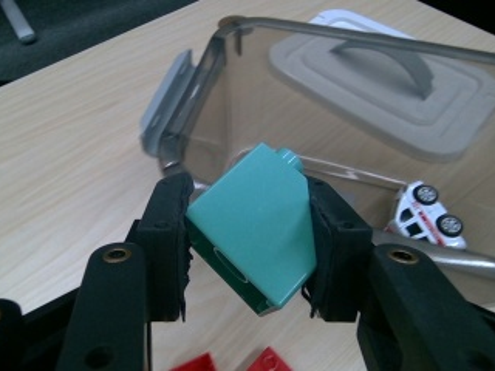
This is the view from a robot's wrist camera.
[request] Need to know the nearer one: the teal block or the white toy car.
[reply] The teal block
[request] How wide is the teal block from the gripper's point of view (cm)?
[reply] 3 cm
